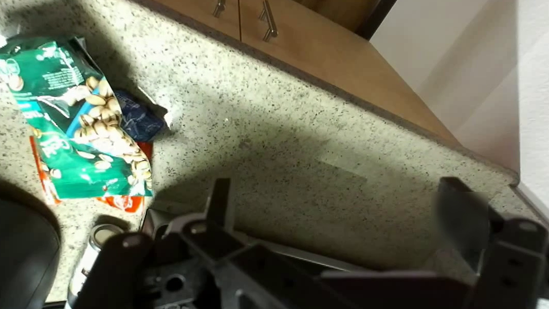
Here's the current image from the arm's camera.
So how far away from us is the spot at [422, 36] in this picture? Measure in millimetres. Answer in JSON. Answer: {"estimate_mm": 952}
Need depth of the spot at [347, 282] from the camera. Measure in millimetres. Answer in JSON. Answer: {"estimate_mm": 95}
Tell me the distance between the spot at [274, 285] and the spot at [347, 282]. Measure in millimetres. Answer in JSON. Answer: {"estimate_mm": 21}
closer to camera: the spot at [273, 20] or the spot at [240, 116]? Answer in JSON. Answer: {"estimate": "spot at [240, 116]"}
How far is the spot at [318, 21] beyond the spot at [242, 72] as seen from the camera? Measure in millimetres. Answer in JSON. Answer: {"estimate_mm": 633}
Distance of the spot at [274, 285] from the lens? Measure in millimetres. Answer in JSON. Answer: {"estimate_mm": 85}
